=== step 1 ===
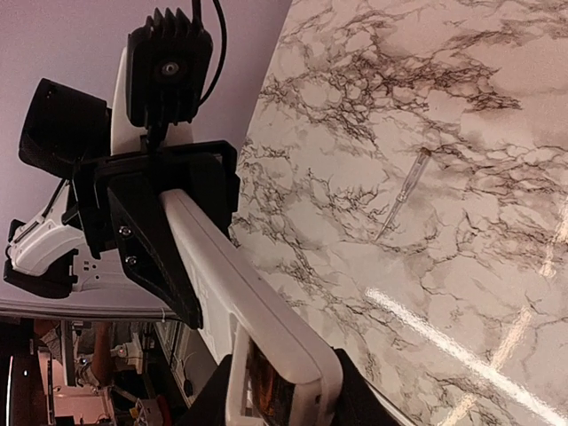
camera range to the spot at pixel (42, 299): 61.9 cm
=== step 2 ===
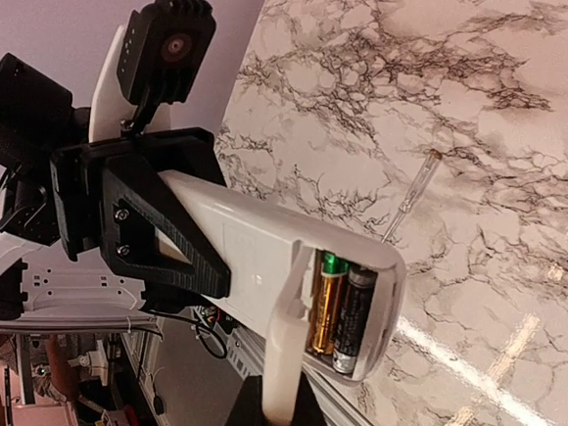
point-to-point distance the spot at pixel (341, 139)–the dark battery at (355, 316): 34.9 cm
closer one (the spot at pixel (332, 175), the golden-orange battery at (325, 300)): the golden-orange battery at (325, 300)
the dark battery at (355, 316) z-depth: 10.1 cm
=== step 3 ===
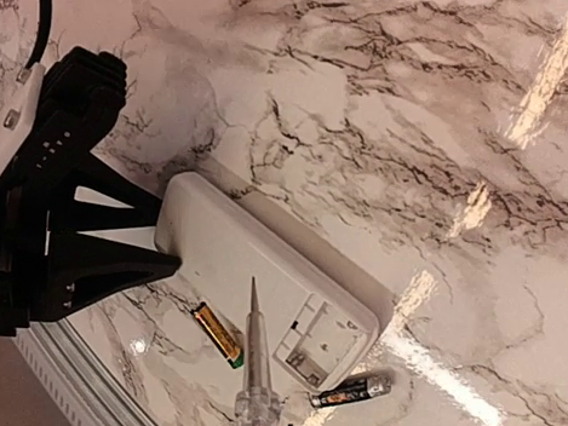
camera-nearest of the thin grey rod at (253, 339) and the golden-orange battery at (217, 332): the thin grey rod
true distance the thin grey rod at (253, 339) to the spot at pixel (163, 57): 18.9 cm
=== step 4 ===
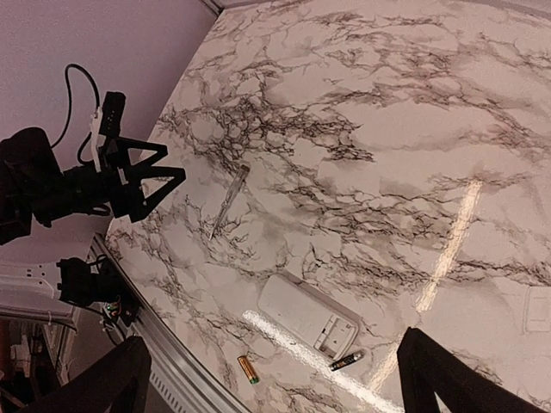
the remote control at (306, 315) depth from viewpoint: 33.3 cm
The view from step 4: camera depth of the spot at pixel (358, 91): 39.5 cm
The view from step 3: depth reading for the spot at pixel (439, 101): 16.4 cm
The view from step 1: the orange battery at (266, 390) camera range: 7.3 cm
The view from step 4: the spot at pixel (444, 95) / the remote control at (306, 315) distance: 33.0 cm
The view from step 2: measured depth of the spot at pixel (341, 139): 42.2 cm
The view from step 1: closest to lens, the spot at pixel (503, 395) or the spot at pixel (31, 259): the spot at pixel (503, 395)
